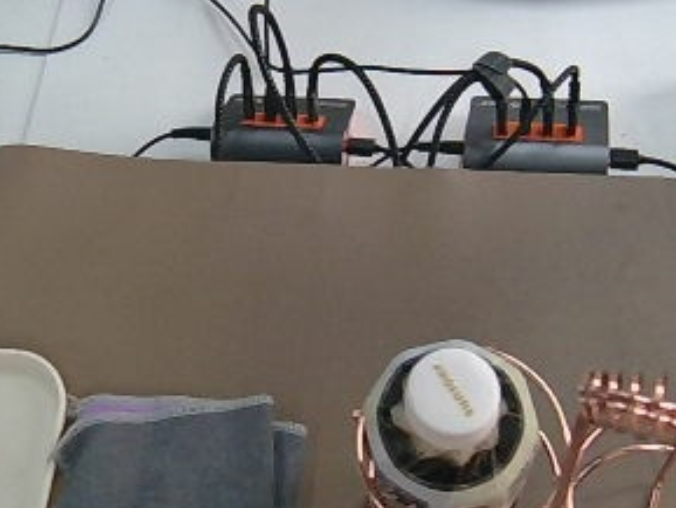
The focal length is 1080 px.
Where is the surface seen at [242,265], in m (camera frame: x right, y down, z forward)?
(-0.055, 0.007, 0.616)

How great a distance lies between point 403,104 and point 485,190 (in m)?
0.174

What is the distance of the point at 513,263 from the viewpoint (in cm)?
59.9

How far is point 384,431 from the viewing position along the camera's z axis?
1.229 feet

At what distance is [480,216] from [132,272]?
0.202 m

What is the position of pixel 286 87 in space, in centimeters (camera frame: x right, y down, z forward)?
(-3.6, -11.6, 75.9)

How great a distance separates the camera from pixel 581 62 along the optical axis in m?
0.777

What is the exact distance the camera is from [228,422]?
56.5 centimetres

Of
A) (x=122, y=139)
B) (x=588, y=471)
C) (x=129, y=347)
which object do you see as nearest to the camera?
(x=588, y=471)

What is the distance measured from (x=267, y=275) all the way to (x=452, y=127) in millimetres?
212

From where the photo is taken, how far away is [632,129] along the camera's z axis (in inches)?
29.38

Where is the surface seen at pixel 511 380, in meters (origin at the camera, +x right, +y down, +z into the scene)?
(0.060, 0.044, 0.376)

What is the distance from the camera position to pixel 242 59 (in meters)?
0.721

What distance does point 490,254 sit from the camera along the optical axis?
60.3 cm

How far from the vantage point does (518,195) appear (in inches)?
24.32

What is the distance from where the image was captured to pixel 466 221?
0.614 metres

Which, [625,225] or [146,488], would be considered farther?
[625,225]

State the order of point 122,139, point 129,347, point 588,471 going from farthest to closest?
point 122,139, point 129,347, point 588,471

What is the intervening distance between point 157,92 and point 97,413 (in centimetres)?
31.4

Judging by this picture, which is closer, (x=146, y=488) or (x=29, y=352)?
(x=146, y=488)

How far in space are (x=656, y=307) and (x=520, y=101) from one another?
7.66 inches

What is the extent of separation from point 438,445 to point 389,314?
9.66 inches
